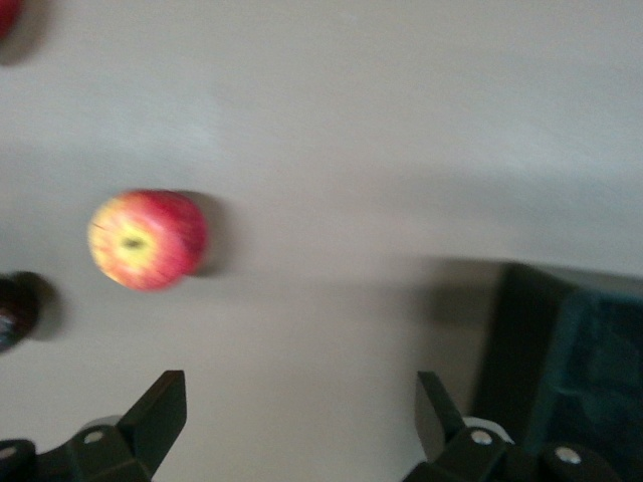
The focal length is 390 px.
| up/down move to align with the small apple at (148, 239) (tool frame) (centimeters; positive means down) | -6 |
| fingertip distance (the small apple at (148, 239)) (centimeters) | 15 |
